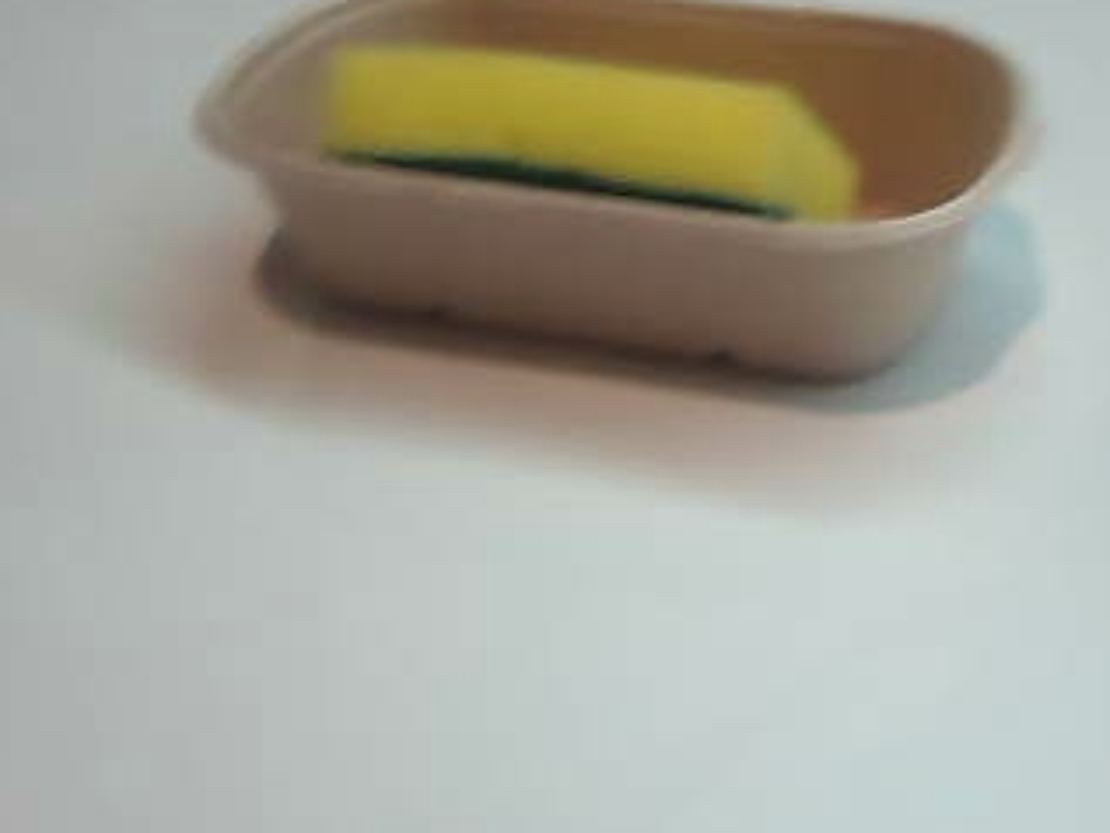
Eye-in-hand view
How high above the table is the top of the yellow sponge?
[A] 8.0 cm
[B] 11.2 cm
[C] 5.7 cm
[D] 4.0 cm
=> [C]
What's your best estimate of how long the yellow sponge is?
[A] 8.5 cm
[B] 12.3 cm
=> [B]
